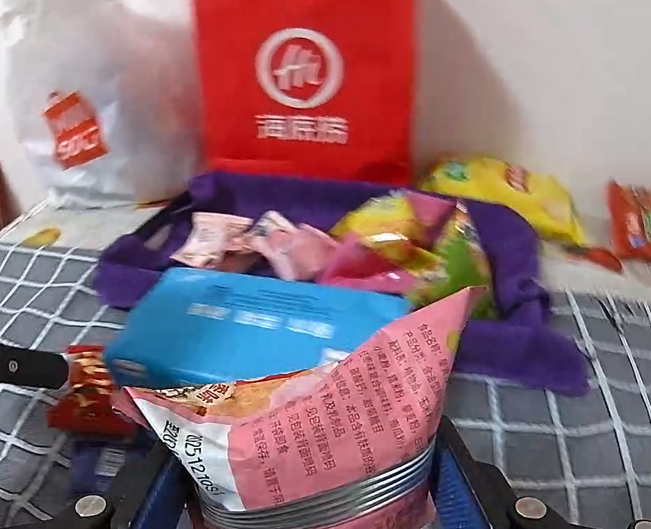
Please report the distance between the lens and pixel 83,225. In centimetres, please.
45.1 centimetres
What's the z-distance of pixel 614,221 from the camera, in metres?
0.430 metres
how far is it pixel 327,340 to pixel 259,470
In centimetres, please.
12.7 centimetres
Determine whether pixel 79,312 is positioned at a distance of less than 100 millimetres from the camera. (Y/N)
N
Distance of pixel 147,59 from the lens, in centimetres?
42.6 centimetres
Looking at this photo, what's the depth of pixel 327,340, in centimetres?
20.5 centimetres
